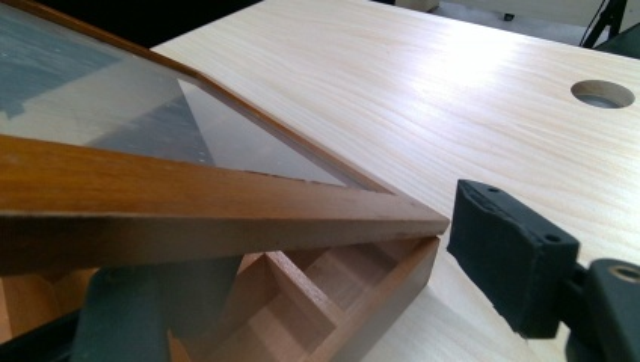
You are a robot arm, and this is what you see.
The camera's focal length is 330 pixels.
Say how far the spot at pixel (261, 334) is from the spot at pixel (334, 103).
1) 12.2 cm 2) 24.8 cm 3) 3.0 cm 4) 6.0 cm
2
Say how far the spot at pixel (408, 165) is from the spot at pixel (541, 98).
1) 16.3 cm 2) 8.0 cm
1
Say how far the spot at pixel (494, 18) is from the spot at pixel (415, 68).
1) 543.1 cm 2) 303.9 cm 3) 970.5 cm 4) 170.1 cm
4
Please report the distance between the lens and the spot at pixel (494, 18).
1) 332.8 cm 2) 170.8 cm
2
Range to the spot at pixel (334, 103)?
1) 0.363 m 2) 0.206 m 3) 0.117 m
1
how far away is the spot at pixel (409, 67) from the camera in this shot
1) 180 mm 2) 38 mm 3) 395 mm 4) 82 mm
3
